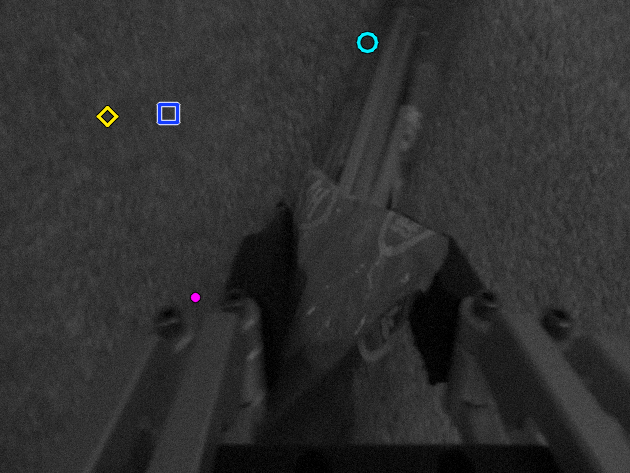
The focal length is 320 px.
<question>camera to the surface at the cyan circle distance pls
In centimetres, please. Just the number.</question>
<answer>13.9</answer>
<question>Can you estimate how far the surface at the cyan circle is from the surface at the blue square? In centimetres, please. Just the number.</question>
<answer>9.0</answer>
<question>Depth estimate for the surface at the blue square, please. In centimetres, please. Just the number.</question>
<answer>14.0</answer>
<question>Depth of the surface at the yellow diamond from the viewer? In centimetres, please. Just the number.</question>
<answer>13.7</answer>
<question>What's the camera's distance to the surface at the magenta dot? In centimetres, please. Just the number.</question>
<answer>13.1</answer>
